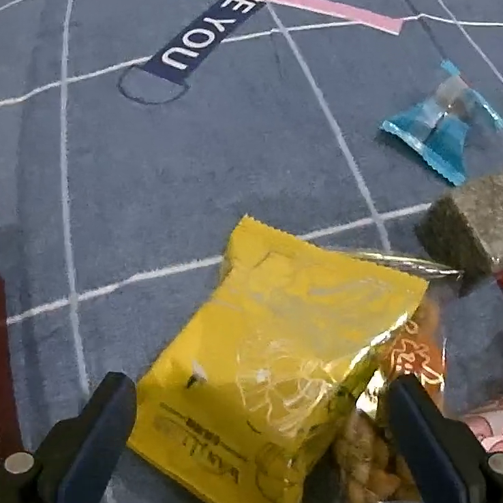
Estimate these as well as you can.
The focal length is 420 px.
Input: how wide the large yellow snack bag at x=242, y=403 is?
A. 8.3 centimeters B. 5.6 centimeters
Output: B.
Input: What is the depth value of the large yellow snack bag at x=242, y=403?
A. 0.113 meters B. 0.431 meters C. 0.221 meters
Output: A.
